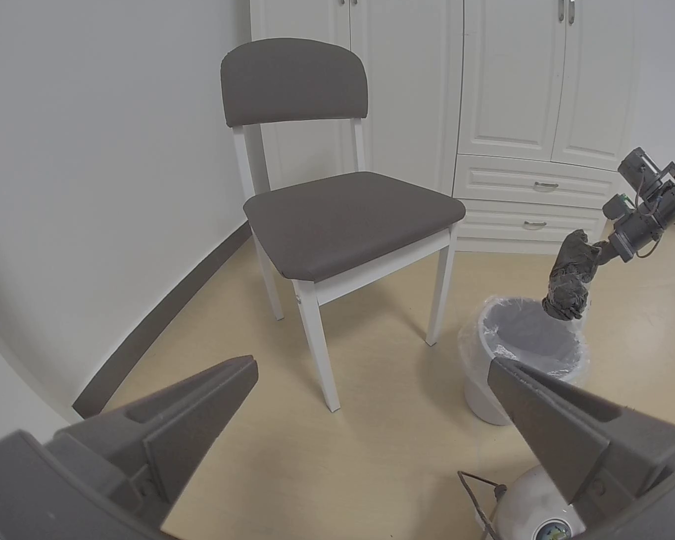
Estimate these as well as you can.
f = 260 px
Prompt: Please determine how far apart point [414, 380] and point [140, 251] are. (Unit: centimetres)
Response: Close to 91.4cm.

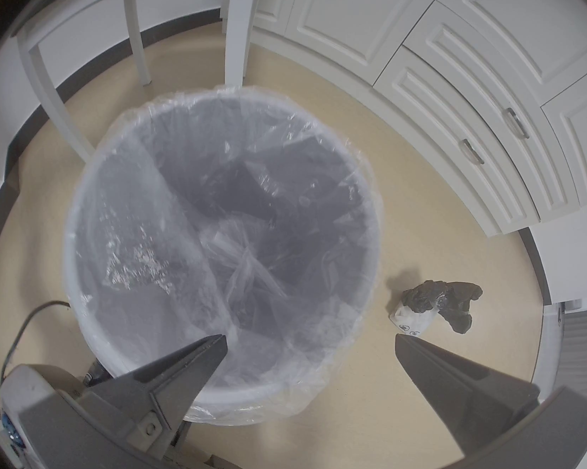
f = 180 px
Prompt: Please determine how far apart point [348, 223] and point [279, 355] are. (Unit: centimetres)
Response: Close to 11.0cm.

